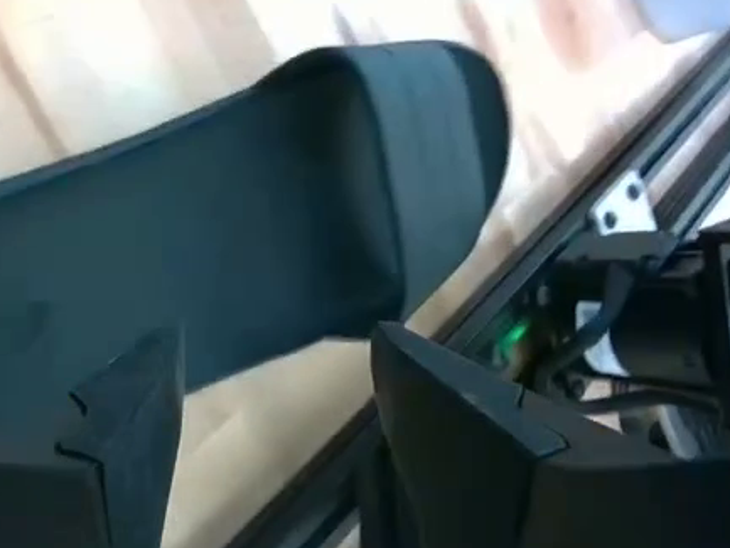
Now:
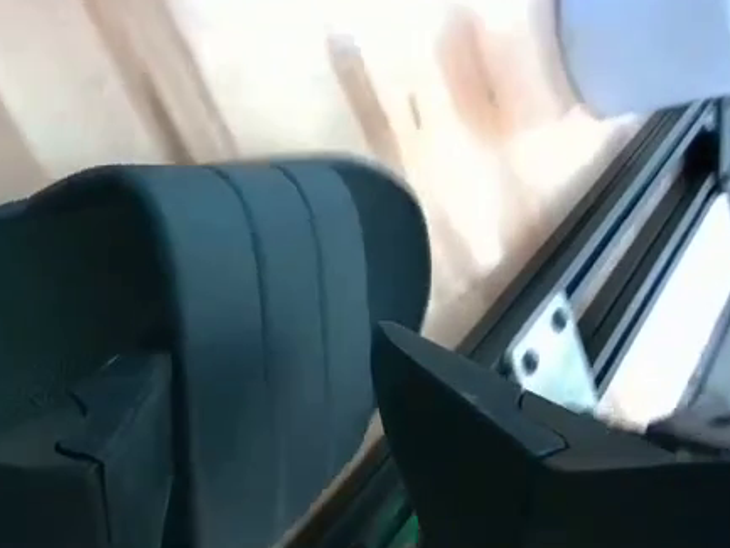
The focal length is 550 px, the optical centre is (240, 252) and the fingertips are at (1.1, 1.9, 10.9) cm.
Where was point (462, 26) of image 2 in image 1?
out of view
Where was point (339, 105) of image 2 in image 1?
[461, 32]
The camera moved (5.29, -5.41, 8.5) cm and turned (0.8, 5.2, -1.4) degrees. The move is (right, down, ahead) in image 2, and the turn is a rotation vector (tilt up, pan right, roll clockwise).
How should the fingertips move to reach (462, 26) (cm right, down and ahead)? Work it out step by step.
Match in image 1: out of view, so can't triangulate
Estimated depth ≈ 24.9 cm
Right of the camera ≈ 10.2 cm
Down from the camera ≈ -10.4 cm
From the fingertips = (right, down, depth) - fingertips = (10.2, -10.4, 24.9) - (1.1, 1.9, 10.9) = (9.1, -12.3, 14.0) cm
Between the fingers? no
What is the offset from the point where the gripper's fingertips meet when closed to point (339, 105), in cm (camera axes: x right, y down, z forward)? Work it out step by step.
Match in image 1: (461, 32)
Lens distortion: small
Corrected for the turn = (461, 32) rotated by (-0.8, -5.2, 1.4) degrees = (409, 52)
Disparity in x = 409 - 339 = 70 px
Pixels from centre = 409 - 240 = 169 px
Depth = (focal length · move right - pixels from centre · move ahead) / disparity = (550 · 5.29 - 169 · 8.5) / 70 = (2909.5 - 1436.5) / 70 = 1473 / 70 = 21.0 cm
Right of the camera = (x - centre x) · depth / focal length = (339 - 240) · 21.0 / 550 = 3.8 cm
Down from the camera = (y - centre y) · depth / focal length = (105 - 252) · 21.0 / 550 = -5.6 cm
From the fingertips = (right, down, depth) - fingertips = (3.8, -5.6, 21.0) - (1.1, 1.9, 10.9) = (2.7, -7.5, 10.1) cm
Between the fingers? no
